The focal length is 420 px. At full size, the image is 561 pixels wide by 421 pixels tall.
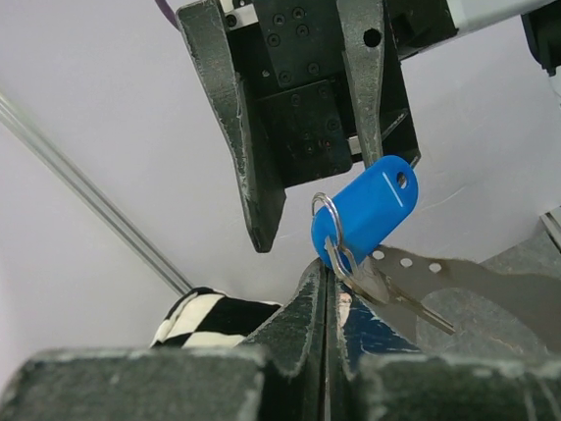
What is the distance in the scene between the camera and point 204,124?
822 mm

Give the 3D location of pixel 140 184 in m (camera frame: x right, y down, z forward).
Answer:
(-0.283, -0.052, 0.913)

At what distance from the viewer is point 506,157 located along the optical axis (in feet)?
2.345

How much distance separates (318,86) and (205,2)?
6.4 cm

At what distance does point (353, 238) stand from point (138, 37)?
76.2cm

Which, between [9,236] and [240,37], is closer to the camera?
[240,37]

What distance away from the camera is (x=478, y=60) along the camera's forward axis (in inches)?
25.94

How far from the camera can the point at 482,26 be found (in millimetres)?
338

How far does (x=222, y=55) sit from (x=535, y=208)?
2.448ft

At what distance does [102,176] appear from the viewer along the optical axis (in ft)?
3.025

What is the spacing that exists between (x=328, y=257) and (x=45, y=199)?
86.3 centimetres

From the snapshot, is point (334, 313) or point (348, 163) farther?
point (348, 163)

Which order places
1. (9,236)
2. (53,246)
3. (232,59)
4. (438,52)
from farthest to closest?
1. (53,246)
2. (9,236)
3. (438,52)
4. (232,59)

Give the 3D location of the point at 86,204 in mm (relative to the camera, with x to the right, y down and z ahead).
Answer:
(-393, -12, 922)

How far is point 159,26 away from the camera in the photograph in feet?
2.489

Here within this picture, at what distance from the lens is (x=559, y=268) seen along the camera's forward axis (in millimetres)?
630

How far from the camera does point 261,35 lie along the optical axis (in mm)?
212

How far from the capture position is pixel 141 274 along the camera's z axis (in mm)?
939

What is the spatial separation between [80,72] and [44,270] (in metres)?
0.362

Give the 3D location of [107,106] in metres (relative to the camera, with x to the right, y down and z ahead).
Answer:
(-0.323, -0.196, 0.849)

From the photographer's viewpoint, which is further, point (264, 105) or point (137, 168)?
point (137, 168)

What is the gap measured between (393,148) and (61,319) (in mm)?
729

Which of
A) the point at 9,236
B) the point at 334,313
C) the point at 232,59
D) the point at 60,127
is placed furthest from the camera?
the point at 60,127
